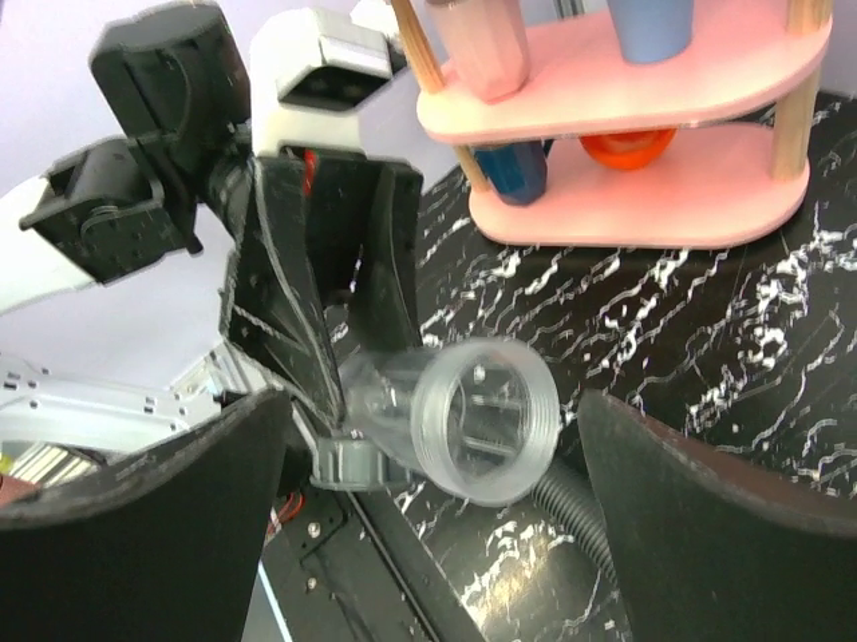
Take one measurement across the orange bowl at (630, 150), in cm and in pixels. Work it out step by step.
True size ≈ 8.5 cm
Opposite edges: (588, 155), (665, 148)
Apparent size = sqrt((665 - 588)^2 + (155 - 148)^2) = 77 px
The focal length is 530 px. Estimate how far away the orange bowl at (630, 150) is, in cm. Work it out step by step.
Depth = focal length * true size / apparent size = 530 * 8.5 / 77 = 58.5 cm
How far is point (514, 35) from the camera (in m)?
0.495
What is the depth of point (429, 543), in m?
0.524
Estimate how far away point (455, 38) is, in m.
0.494
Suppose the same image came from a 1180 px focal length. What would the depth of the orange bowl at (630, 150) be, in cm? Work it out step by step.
Depth = focal length * true size / apparent size = 1180 * 8.5 / 77 = 130.3 cm
